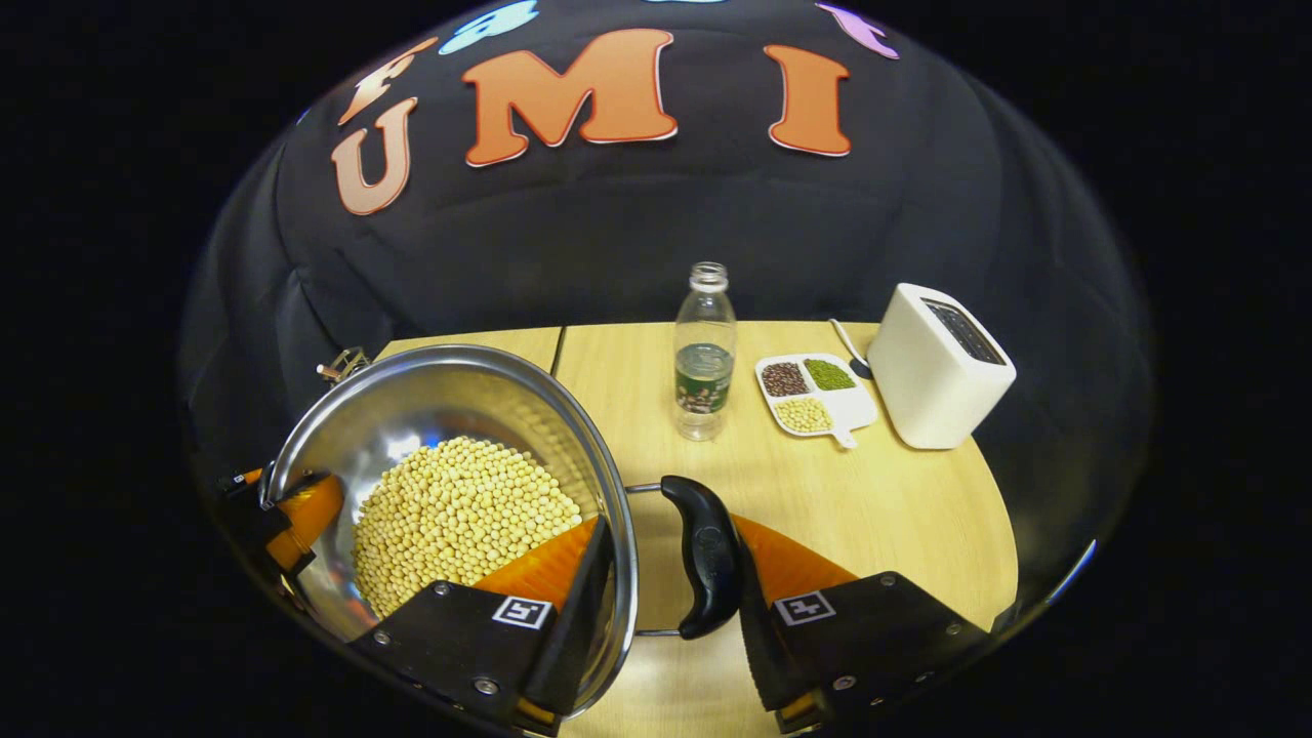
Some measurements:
Prompt: check: width of the plastic bottle near (703, 324) < 0.02 m? (yes/no)
Response: no

Prompt: Compute the norm of the vector from the divided bean tray near (849, 403) to the plastic bottle near (703, 324). I need it in meters. Round it. Just the number.
Response: 0.23

